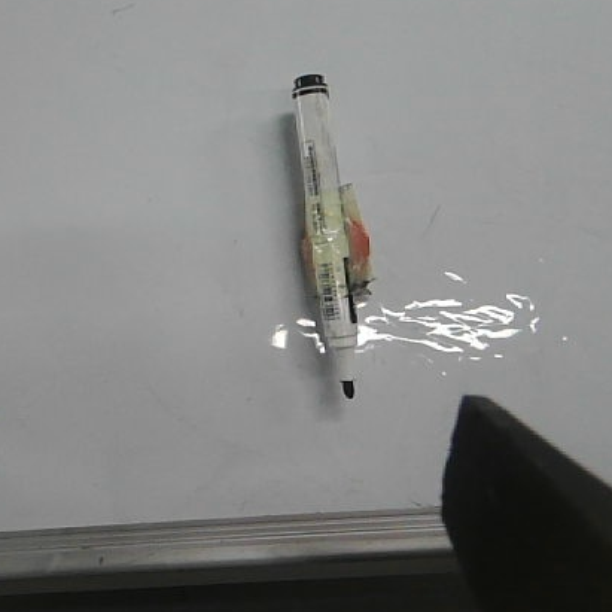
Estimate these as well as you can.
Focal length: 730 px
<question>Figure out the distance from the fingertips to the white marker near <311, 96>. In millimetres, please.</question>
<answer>Around 219 mm.</answer>
